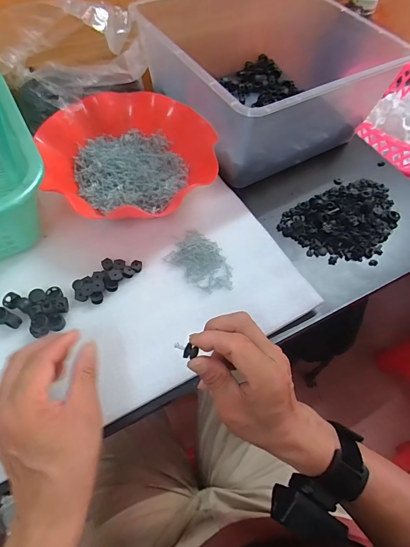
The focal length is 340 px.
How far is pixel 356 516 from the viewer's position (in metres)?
0.325

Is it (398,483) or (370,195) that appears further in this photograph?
(370,195)

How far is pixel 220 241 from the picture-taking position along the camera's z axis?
43.2 centimetres

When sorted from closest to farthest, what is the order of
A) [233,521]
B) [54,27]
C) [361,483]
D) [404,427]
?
[361,483] → [233,521] → [54,27] → [404,427]

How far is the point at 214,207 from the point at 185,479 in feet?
1.245

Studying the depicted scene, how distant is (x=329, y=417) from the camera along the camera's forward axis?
42.21 inches

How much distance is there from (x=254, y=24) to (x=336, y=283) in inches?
19.67

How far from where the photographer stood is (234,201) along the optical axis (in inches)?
18.40

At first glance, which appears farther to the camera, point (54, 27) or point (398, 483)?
point (54, 27)

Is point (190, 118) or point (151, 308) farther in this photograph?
point (190, 118)

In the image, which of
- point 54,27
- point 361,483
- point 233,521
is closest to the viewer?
point 361,483

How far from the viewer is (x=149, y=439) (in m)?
0.502

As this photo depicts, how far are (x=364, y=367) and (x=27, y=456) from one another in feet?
3.641

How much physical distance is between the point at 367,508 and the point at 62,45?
695 millimetres

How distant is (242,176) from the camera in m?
0.478

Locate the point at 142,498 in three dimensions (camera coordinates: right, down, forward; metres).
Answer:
(-0.080, 0.288, 0.441)

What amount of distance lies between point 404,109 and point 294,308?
52.0 cm

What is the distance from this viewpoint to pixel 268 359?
275 millimetres

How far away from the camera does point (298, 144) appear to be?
1.614 ft

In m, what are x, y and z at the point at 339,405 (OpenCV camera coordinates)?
(0.430, 0.424, 1.103)

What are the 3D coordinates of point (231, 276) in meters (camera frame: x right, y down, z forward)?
(0.031, 0.003, 0.406)

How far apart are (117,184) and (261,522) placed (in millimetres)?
424

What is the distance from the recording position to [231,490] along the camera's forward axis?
1.466ft
